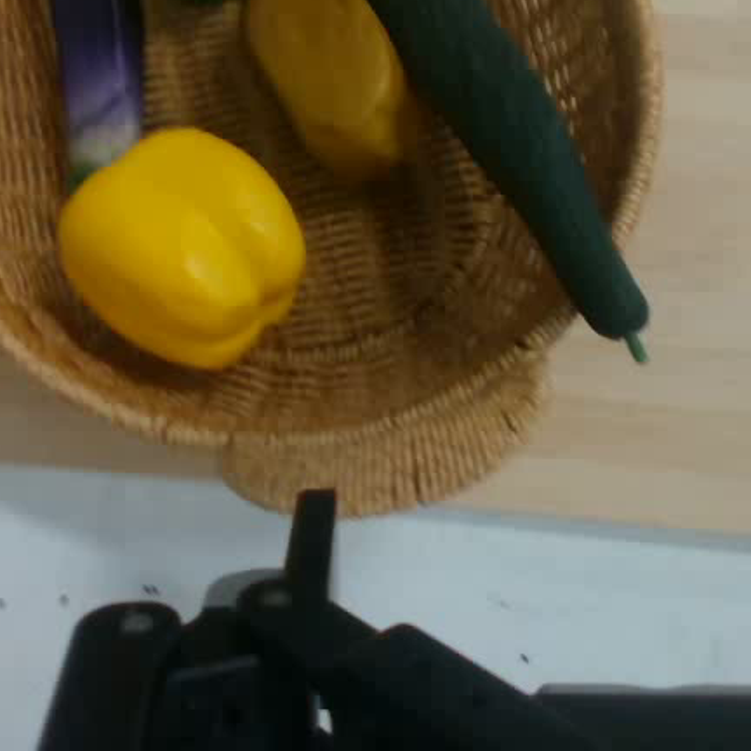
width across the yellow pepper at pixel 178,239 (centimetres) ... 8
